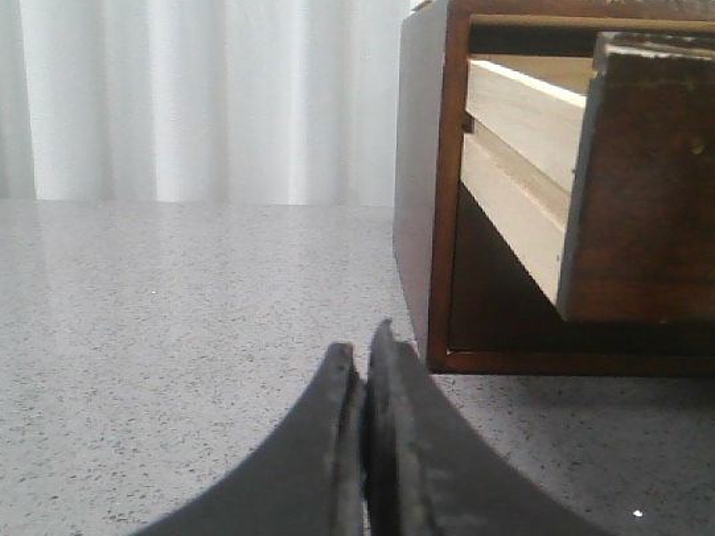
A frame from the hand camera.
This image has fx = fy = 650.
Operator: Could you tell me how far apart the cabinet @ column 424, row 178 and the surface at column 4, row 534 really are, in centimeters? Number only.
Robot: 27
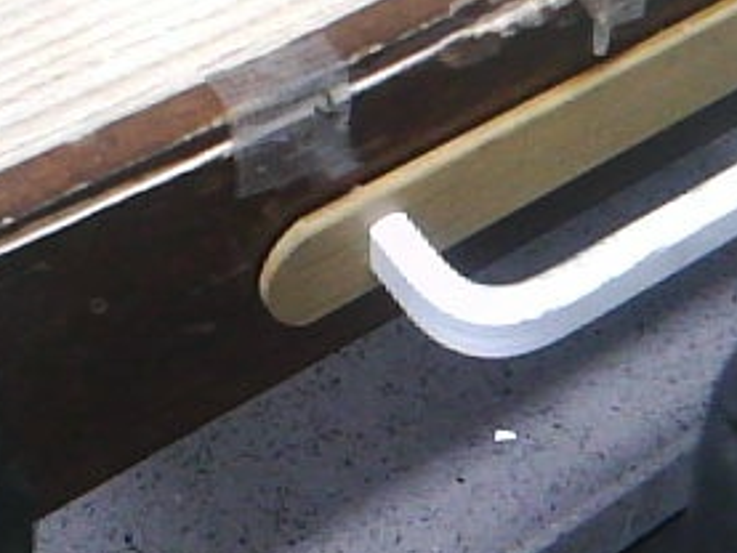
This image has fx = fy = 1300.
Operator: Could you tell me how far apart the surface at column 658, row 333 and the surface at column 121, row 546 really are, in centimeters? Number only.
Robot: 16
